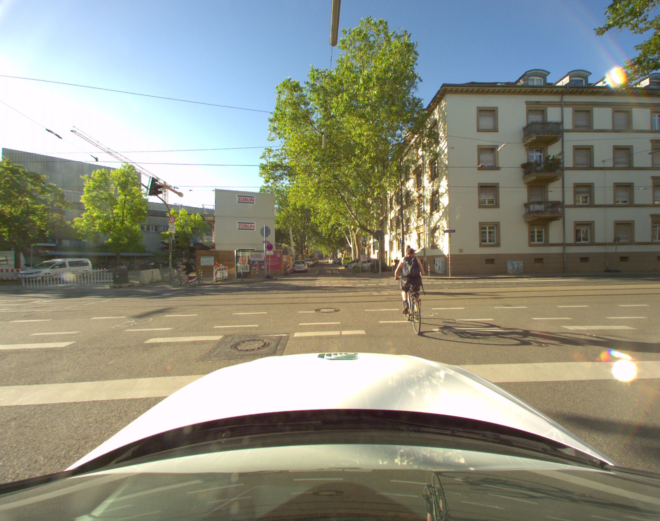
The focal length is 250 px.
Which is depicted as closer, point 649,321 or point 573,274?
point 649,321

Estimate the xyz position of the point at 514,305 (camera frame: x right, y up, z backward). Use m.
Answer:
(5.70, -1.45, -7.80)

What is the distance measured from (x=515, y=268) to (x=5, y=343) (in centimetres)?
2605

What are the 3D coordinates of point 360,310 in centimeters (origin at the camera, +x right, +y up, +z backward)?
(75, -150, -726)

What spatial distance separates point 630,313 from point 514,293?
3583mm

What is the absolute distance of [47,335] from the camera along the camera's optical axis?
18.0 feet

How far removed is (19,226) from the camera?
21.3m

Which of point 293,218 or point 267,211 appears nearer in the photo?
point 267,211

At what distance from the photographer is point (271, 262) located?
2522 cm

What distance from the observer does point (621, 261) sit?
2089 centimetres

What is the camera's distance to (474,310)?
7082 mm

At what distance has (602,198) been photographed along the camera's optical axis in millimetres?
20812

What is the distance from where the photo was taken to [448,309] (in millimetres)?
7194

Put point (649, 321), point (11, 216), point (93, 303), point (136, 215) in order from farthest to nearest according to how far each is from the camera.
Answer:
point (136, 215) > point (11, 216) > point (93, 303) > point (649, 321)

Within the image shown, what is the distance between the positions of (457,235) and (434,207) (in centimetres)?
432

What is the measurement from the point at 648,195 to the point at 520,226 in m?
11.6

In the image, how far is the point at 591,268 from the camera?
20.7 m

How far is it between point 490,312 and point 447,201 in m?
15.8

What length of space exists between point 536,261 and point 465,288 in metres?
13.6

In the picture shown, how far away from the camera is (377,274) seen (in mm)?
22542

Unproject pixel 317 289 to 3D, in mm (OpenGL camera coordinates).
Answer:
(-901, -1591, -13120)

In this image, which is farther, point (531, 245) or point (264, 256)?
point (264, 256)

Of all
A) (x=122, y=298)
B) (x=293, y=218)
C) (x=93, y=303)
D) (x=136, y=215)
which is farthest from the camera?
(x=293, y=218)
